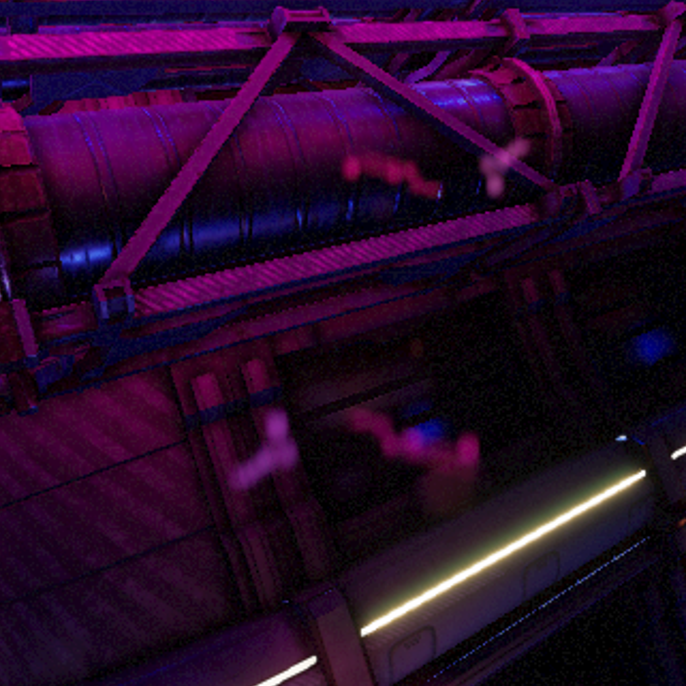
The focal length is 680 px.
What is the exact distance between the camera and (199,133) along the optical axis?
17.1ft

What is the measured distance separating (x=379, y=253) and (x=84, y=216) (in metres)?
2.15

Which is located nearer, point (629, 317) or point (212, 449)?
point (212, 449)

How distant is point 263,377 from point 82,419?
2044 millimetres

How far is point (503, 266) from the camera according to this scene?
861cm

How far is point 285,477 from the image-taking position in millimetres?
8198

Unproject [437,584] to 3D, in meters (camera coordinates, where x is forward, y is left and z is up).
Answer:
(7.73, -1.07, -2.63)

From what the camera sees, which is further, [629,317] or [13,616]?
[629,317]

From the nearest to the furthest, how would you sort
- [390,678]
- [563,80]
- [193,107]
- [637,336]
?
[193,107]
[563,80]
[390,678]
[637,336]

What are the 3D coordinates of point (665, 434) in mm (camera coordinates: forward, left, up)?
(9614, -4675, -1294)

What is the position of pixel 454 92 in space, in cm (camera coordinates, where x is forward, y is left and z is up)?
(636, -109, 243)

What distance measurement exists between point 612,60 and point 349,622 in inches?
293

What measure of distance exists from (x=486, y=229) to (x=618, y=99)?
2.80m

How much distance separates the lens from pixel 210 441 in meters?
7.99

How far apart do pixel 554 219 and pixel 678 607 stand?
270 inches

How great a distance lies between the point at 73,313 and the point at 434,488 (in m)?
5.73

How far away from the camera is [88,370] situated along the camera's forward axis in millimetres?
6049

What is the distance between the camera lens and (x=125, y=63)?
506cm

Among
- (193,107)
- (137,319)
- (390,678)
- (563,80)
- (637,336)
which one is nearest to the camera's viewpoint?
(137,319)

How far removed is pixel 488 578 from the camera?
795 cm

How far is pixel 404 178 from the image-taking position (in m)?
6.01

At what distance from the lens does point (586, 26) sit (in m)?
7.04
